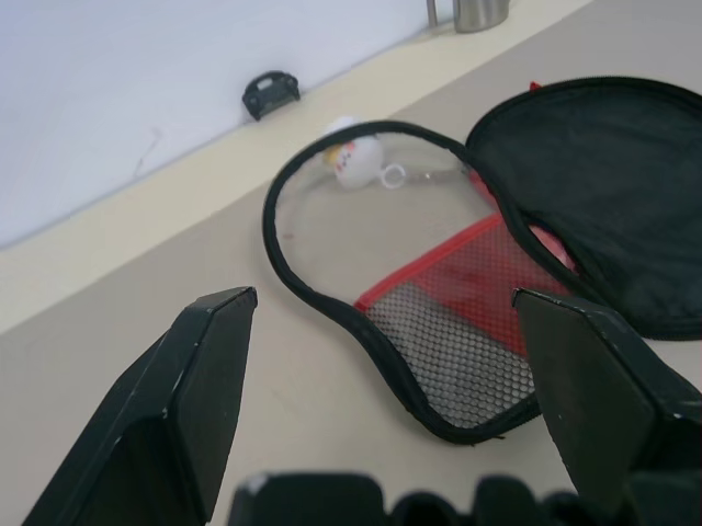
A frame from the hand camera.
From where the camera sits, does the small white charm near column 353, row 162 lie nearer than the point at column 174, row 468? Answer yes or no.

no

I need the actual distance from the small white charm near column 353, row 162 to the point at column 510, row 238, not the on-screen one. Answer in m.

0.169 meters

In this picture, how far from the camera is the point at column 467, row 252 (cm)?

29.0 centimeters

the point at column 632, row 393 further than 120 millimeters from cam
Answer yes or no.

no

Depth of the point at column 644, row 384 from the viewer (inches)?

2.5 inches

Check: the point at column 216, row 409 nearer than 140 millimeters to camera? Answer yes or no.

yes

